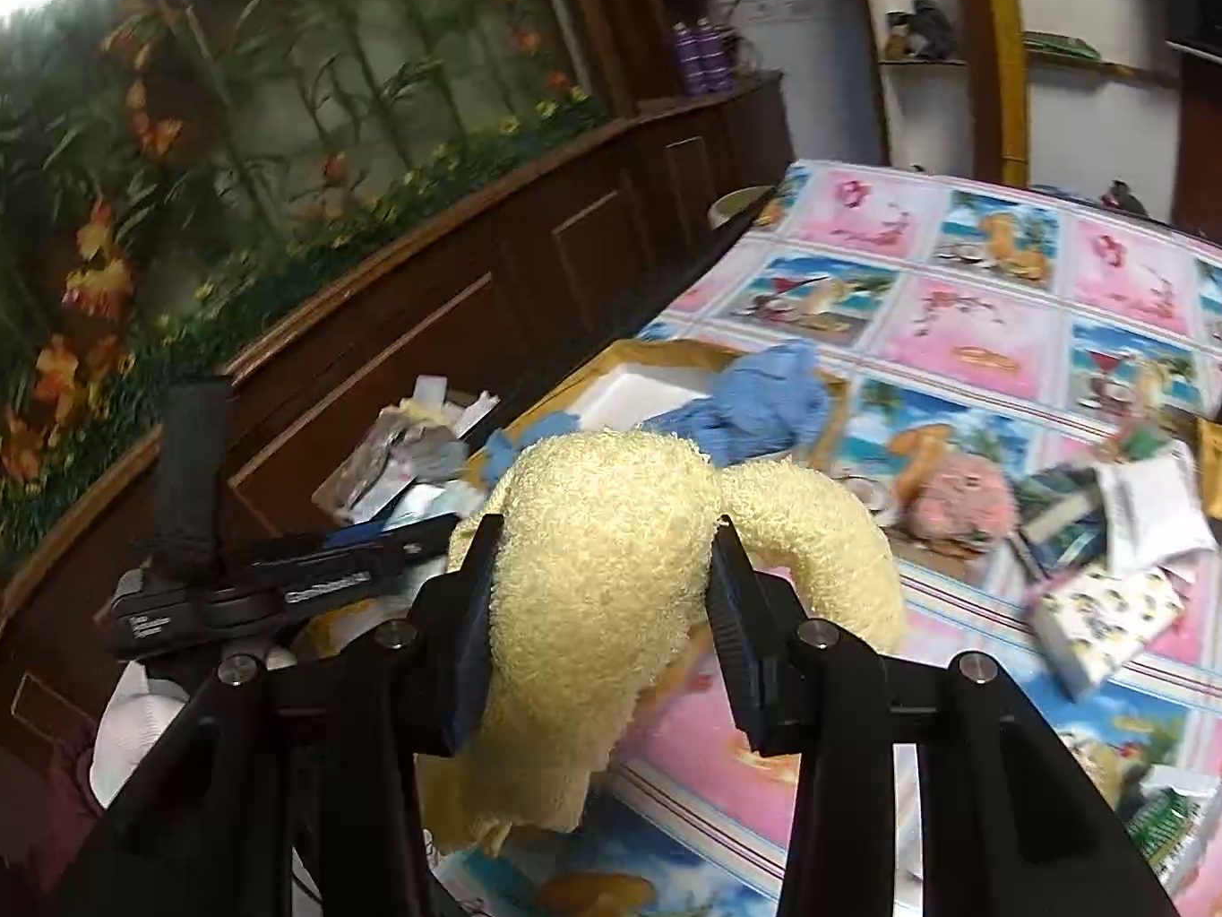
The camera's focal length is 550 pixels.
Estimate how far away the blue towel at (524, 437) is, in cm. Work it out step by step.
Real span: about 6.3 cm
Edges: (484, 464), (565, 412)
Span in pixels = sqrt((565 - 484)^2 + (464 - 412)^2) = 96 px
Depth = focal length * real span / span in pixels = 550 * 6.3 / 96 = 36.1 cm
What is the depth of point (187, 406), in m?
0.17
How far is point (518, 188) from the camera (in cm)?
109.9
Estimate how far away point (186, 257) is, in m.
0.73
